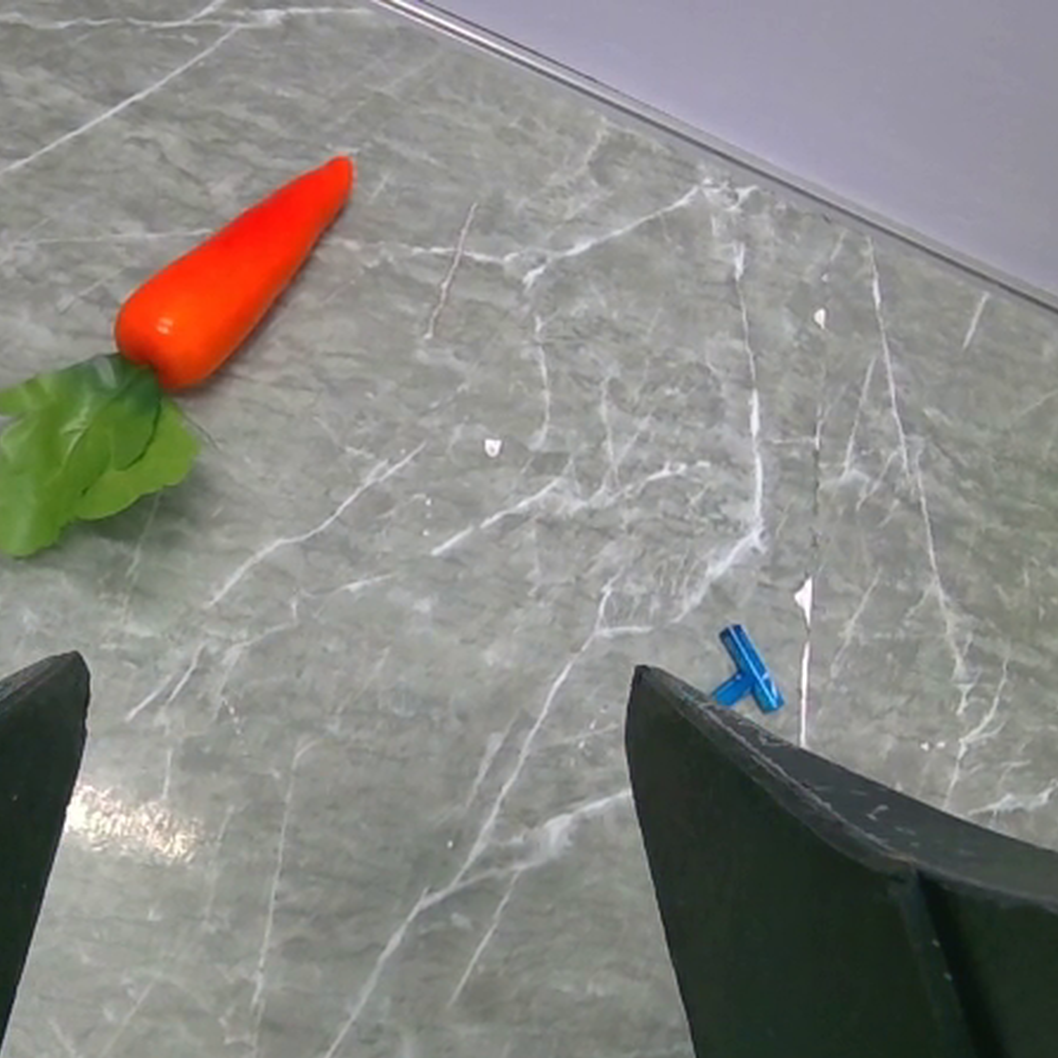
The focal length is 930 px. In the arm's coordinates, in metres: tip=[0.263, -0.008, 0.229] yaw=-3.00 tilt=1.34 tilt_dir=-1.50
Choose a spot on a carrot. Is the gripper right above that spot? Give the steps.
Carrot: at (230, 261)
Going straight down, the gripper lands at: (204, 871)
Gap right in the picture ~ -0.019 m (measured parallel to the ground, though from here the point appears right of the landing spot)
Gap up in the picture ~ 0.253 m
Picture right, in the arm's axes = (cos(yaw), sin(yaw)) = (cos(-3.00), sin(-3.00)) = (-0.990, -0.141)
Picture up, in the arm's axes = (-sin(yaw), cos(yaw)) = (0.141, -0.990)
Move = gap right * picture right + gap up * picture up = -0.019 * (-0.990, -0.141) + 0.253 * (0.141, -0.990) = (0.054, -0.248) m
New position = tip + move = (0.263, -0.008) + (0.054, -0.248) = (0.317, -0.256) m
Distance to move = sqrt(0.054**2 + (-0.248)**2) = 0.254 m
Lined up (within 0.02 m)? 0.254 >= 0.02, so no
